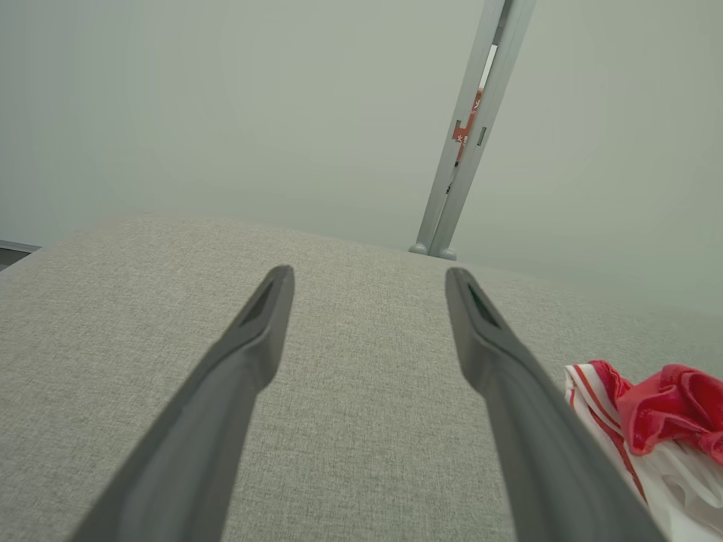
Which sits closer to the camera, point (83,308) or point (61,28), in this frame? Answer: point (83,308)
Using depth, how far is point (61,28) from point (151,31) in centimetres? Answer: 16.4
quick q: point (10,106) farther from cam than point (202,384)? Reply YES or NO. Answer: YES.
